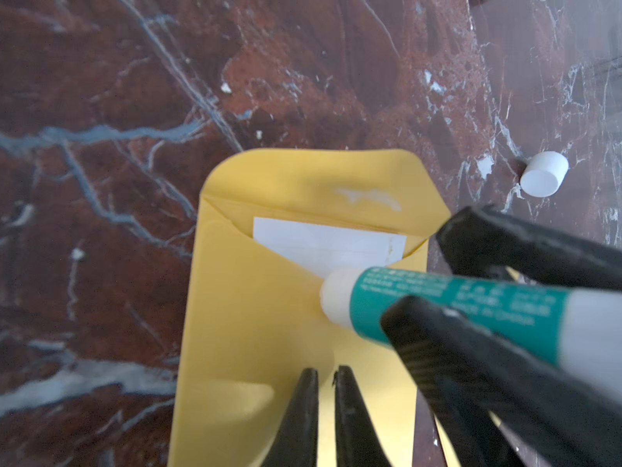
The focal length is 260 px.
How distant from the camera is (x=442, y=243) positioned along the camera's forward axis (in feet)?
0.23

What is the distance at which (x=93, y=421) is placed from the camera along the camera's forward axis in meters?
0.07

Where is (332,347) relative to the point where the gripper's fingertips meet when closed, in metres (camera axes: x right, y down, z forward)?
(0.003, -0.009, 0.005)

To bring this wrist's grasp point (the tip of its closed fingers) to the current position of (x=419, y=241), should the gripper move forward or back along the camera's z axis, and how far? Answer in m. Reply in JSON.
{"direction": "forward", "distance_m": 0.029}

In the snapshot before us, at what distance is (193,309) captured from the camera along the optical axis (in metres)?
0.08

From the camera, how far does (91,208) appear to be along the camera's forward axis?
0.223 feet

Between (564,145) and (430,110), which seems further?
(564,145)

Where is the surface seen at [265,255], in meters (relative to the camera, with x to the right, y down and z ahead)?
(-0.015, 0.007, 0.088)

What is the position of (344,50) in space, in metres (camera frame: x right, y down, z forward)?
(0.014, -0.070, 0.106)

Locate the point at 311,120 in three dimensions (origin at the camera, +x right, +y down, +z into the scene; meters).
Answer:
(0.001, -0.040, 0.099)

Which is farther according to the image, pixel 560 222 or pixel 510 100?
pixel 560 222

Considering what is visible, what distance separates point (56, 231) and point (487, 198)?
205mm

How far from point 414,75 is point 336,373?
0.13 meters

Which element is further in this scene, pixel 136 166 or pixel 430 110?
pixel 430 110

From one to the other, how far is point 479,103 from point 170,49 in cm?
17.1

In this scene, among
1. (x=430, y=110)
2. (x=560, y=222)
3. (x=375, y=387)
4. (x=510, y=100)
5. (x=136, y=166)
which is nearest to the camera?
(x=136, y=166)

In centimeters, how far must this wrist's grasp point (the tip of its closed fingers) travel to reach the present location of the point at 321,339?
1.3

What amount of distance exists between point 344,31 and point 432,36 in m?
0.06

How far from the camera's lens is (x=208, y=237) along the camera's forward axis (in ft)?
0.26

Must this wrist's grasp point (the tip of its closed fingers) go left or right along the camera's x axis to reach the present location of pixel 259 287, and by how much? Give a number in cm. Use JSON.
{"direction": "left", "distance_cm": 2.2}

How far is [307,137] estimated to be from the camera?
9.8 centimetres

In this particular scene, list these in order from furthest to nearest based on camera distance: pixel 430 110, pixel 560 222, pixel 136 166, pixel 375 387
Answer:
pixel 560 222
pixel 430 110
pixel 375 387
pixel 136 166

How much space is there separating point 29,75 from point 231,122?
4.4 centimetres

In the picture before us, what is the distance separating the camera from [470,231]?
60mm

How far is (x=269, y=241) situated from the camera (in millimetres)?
89

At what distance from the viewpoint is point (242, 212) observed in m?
0.09

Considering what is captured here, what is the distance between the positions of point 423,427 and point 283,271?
0.384ft
